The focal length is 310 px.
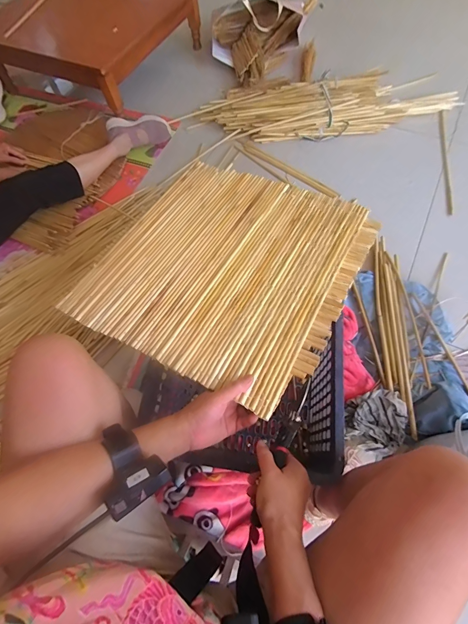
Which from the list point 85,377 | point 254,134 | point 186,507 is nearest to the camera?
point 85,377

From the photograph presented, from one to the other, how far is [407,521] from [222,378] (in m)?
0.271

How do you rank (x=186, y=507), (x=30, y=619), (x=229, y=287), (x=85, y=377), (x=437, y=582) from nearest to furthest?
1. (x=30, y=619)
2. (x=437, y=582)
3. (x=85, y=377)
4. (x=229, y=287)
5. (x=186, y=507)

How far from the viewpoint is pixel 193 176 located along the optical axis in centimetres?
74.4

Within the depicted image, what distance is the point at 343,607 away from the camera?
309 millimetres

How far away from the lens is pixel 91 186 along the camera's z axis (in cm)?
113.2

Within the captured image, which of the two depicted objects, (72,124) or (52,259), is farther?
(72,124)

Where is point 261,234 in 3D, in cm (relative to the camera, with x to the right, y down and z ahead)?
(5.6, -15.7, 63.3)

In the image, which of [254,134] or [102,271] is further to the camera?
[254,134]

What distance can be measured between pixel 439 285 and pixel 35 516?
1.031 meters

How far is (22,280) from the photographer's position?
0.997 meters

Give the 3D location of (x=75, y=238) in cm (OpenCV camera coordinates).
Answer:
(-53.3, -24.6, 104.7)

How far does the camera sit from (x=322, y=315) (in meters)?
0.528

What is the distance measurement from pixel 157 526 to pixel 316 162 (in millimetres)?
1224

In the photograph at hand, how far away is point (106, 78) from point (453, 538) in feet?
4.935

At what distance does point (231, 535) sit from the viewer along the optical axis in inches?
26.79

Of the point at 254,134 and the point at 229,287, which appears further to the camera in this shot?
the point at 254,134

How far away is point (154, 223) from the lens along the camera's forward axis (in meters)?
0.670

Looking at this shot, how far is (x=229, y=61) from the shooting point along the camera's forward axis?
1469 millimetres

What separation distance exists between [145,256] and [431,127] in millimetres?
1219

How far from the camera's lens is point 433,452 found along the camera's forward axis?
333mm

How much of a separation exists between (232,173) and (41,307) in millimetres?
669

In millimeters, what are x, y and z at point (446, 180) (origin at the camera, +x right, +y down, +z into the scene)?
(725, -449, 1063)
